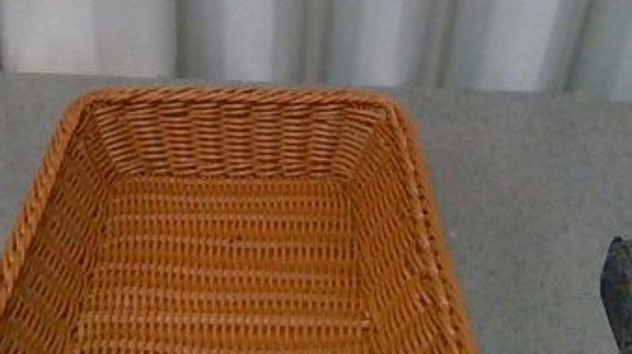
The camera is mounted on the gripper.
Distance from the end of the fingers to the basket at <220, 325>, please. 350 millimeters
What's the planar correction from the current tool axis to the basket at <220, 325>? 9 millimeters to the left, 265 millimeters down
